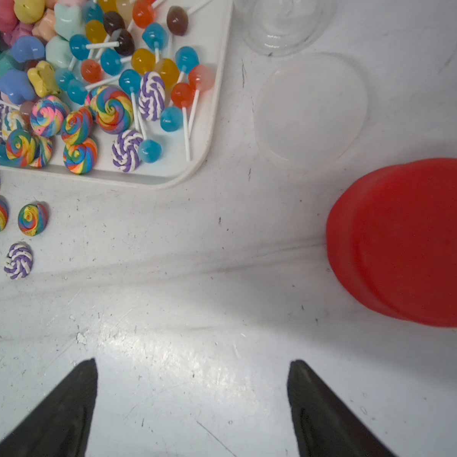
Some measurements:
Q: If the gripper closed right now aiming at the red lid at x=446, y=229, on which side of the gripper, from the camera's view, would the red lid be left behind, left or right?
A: right
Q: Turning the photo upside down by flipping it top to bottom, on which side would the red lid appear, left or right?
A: right
